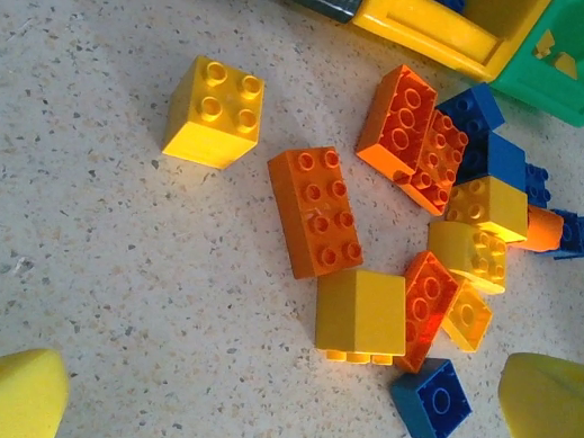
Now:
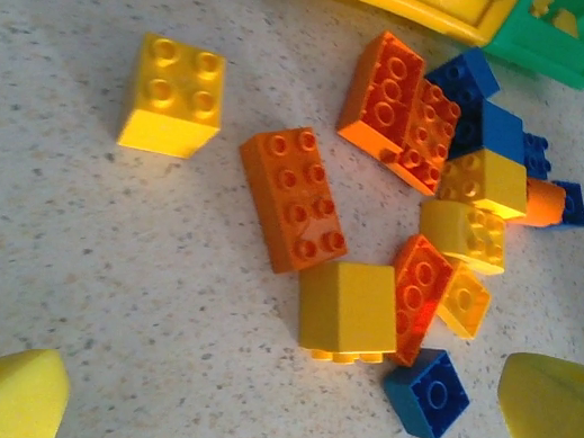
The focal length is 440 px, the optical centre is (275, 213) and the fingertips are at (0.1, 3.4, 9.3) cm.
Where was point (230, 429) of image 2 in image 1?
[249, 420]
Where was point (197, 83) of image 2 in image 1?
[240, 102]
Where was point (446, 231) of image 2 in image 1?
[452, 250]
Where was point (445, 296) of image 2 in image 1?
[449, 310]
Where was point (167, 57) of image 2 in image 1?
[216, 78]
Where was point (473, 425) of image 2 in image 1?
[472, 436]
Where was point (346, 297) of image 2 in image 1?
[362, 301]
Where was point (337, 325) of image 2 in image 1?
[353, 326]
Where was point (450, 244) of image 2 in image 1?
[456, 262]
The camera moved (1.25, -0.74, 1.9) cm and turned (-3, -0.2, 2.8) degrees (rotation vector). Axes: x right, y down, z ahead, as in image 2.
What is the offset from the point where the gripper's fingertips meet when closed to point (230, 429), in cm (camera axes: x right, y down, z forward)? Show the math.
Same point in image 1: (249, 420)
Lens distortion: small
Corrected for the turn = (249, 420) rotated by (3, 0.2, -2.8) degrees = (260, 393)
Disparity in y = 393 − 429 = -36 px
Pixels from centre = 393 − 213 = 180 px
Depth = (focal length × move down − pixels from centre × move ahead) ÷ disparity = (440 × (-0.74) − 180 × 1.9) ÷ (-36) = (-325.6 − 342) ÷ (-36) = -667.6 ÷ (-36) = 18.5 cm
Right of the camera = (x − centre x) × depth ÷ focal length = (230 − 275) × 18.5 ÷ 440 = -1.9 cm
Down from the camera = (y − centre y) × depth ÷ focal length = (429 − 213) × 18.5 ÷ 440 = 9.1 cm
Offset = (right, down, depth) − fingertips = (-1.9, 9.1, 18.5) − (0.1, 3.4, 9.3) = (-2.0, 5.7, 9.2) cm
Between the fingers? no
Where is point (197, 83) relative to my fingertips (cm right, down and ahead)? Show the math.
Same point in image 1: (240, 102)
Lens distortion: small
Corrected for the turn = (240, 102) rotated by (3, 0.2, -2.8) degrees = (235, 79)
Disparity in x = 235 − 197 = 38 px
Pixels from centre = 235 − 275 = -40 px
Depth = (focal length × move right − pixels from centre × move ahead) ÷ disparity = (440 × 1.25 − (-40) × 1.9) ÷ 38 = (550 − (-76)) ÷ 38 = 626 ÷ 38 = 16.5 cm
Right of the camera = (x − centre x) × depth ÷ focal length = (197 − 275) × 16.5 ÷ 440 = -2.9 cm
Down from the camera = (y − centre y) × depth ÷ focal length = (83 − 213) × 16.5 ÷ 440 = -4.9 cm
Offset = (right, down, depth) − fingertips = (-2.9, -4.9, 16.5) − (0.1, 3.4, 9.3) = (-3.0, -8.3, 7.2) cm
Between the fingers? no
